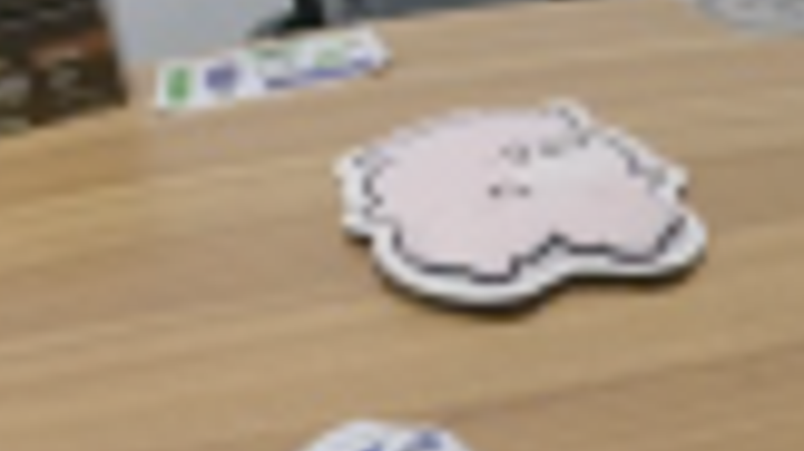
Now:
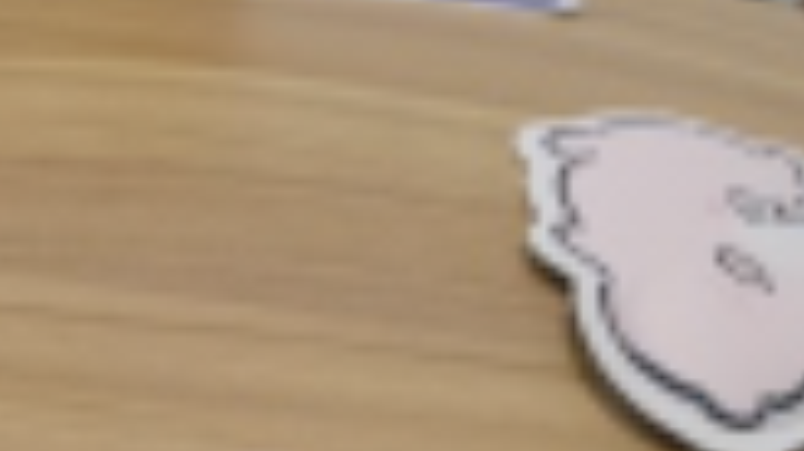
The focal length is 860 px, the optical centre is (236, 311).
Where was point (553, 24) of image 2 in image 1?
[370, 81]
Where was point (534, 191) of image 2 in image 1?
[348, 193]
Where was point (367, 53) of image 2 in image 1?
[227, 145]
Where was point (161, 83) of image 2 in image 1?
[84, 205]
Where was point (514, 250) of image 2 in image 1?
[336, 232]
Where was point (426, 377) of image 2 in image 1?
[281, 318]
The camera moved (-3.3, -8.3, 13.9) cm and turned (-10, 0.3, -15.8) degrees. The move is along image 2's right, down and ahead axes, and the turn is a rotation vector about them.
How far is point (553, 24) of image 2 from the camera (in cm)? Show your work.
Match in image 1: (370, 81)
Lens distortion: too large to triangulate
Depth ~ 49.2 cm
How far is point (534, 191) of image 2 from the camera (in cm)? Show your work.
Match in image 1: (348, 193)
Lens distortion: too large to triangulate
Depth ~ 33.9 cm
